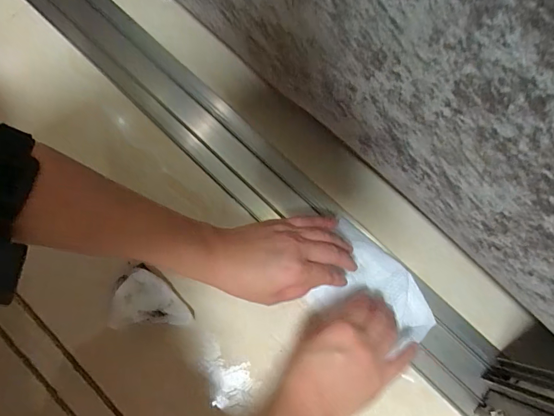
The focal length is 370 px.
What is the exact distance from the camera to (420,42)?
193 mm

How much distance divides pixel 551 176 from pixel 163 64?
16.63 inches

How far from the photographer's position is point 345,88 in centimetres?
27.6

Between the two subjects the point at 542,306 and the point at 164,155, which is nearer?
the point at 542,306

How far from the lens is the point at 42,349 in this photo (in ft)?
1.26

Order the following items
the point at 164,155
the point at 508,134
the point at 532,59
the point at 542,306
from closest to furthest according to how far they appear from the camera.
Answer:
the point at 532,59
the point at 508,134
the point at 542,306
the point at 164,155

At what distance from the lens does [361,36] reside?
222 millimetres

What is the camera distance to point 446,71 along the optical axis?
0.640 ft

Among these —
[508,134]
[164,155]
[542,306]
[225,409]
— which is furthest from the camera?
[164,155]

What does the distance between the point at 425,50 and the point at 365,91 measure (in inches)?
2.68

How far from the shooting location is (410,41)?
0.20 meters

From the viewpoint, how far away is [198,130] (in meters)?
0.44

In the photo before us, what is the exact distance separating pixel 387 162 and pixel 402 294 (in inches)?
6.18

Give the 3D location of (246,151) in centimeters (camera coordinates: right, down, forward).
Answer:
(-3.6, -6.6, 43.6)

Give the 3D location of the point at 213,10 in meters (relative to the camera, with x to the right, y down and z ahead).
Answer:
(-0.059, -0.182, 0.345)

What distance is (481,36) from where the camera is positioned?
16.7 centimetres

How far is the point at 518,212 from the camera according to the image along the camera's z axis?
236 millimetres

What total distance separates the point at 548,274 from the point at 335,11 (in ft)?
0.75

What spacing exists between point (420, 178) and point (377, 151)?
43 millimetres

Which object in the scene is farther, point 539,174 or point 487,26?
point 539,174

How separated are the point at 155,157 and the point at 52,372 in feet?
0.82

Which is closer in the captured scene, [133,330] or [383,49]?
[383,49]

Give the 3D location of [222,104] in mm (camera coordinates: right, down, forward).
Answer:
(-66, -125, 451)
